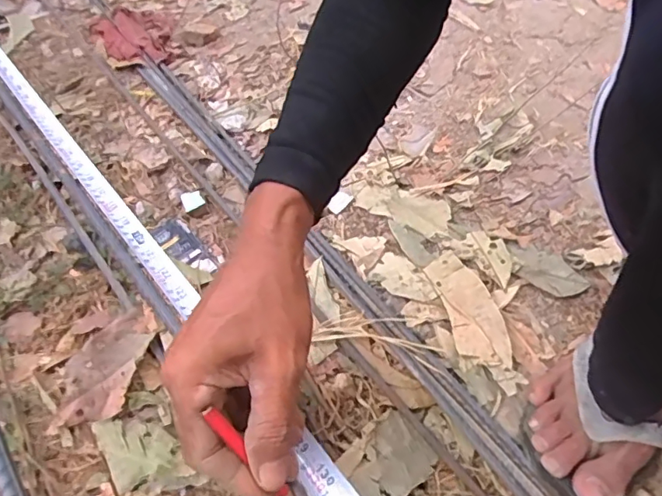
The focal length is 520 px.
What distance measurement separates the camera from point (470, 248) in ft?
2.01

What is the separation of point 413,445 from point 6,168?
0.66 m

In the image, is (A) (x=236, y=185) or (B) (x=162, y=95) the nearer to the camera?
(A) (x=236, y=185)

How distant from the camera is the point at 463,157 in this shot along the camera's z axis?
0.70 metres

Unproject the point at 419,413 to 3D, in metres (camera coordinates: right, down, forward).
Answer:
(0.084, 0.159, 0.508)

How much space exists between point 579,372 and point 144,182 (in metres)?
0.56

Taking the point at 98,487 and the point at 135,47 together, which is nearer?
the point at 98,487

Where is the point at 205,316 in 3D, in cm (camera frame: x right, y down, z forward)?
(-6.7, 3.6, 27.3)

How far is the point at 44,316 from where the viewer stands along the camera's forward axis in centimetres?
57.8

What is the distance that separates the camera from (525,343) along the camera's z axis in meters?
0.54

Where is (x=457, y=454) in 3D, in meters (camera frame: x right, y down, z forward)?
(0.114, 0.188, 0.485)

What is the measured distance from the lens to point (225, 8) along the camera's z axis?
38.63 inches

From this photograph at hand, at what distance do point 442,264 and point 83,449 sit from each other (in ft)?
1.37

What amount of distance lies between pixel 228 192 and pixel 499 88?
43.0cm

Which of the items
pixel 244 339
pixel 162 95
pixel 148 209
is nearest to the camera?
pixel 244 339

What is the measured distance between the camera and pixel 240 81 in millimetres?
830

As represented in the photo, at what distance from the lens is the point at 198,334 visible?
0.27m

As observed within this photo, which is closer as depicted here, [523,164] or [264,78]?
[523,164]

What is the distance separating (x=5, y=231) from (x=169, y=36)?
471 millimetres

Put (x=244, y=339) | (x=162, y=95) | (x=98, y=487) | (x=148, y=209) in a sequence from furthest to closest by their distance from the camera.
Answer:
(x=162, y=95) → (x=148, y=209) → (x=98, y=487) → (x=244, y=339)

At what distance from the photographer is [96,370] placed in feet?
1.68

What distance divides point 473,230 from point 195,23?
65.7 centimetres

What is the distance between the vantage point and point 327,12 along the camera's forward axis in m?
0.35
